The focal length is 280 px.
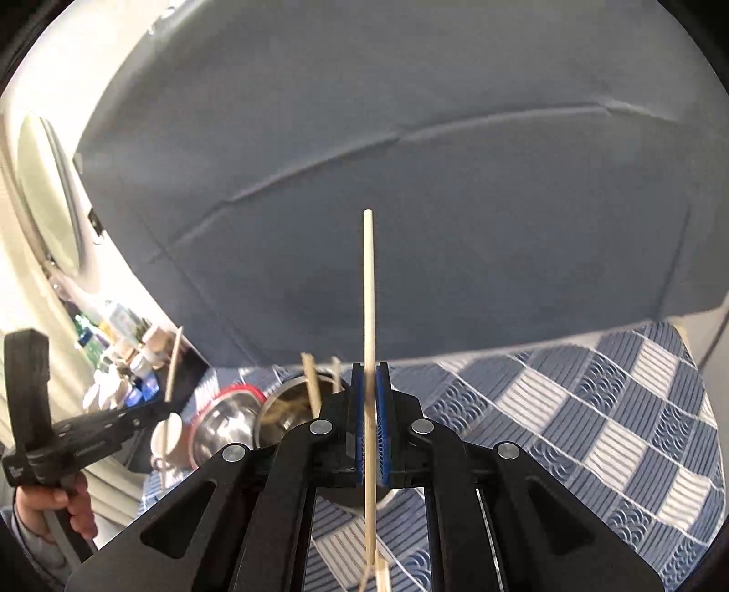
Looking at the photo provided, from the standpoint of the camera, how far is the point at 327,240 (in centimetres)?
30.8

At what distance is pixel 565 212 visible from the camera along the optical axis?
220 mm

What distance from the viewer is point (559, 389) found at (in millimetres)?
293

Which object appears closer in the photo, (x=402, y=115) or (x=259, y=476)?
(x=259, y=476)

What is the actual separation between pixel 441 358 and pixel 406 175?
0.275 m

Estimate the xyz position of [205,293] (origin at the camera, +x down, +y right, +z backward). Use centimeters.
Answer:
(-1.8, -27.2, -42.7)

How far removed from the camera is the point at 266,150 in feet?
0.806

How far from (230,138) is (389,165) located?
17.6 cm

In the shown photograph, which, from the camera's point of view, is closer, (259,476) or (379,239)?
(259,476)

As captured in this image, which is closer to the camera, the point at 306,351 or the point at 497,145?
the point at 497,145

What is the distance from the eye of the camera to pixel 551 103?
15.4 centimetres

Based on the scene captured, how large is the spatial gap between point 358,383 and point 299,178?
0.232 metres

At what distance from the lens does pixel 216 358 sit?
1.911 ft

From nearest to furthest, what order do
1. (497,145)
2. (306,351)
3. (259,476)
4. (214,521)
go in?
1. (214,521)
2. (259,476)
3. (497,145)
4. (306,351)

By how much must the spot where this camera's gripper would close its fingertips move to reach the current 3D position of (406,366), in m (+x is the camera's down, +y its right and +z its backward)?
(0.062, 0.066, -0.298)

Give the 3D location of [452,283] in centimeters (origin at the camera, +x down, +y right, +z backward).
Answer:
(-2.3, 10.3, -31.5)

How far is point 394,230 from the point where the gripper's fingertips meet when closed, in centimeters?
19.3

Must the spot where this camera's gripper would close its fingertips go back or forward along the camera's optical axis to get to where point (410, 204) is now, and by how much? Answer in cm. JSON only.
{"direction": "forward", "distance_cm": 13.1}

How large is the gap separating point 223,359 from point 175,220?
0.355 metres

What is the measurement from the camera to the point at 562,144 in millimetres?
176

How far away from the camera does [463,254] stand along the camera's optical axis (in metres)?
0.284

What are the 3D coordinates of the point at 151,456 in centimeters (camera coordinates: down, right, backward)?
(33.5, -46.5, -40.9)

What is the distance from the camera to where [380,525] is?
25.3 cm

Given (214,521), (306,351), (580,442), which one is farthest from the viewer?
(306,351)

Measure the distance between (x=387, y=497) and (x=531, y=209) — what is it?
351mm

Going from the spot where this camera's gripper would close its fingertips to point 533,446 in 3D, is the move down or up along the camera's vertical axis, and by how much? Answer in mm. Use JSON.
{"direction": "down", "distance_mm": 134}

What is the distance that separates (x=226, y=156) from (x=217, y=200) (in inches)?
2.43
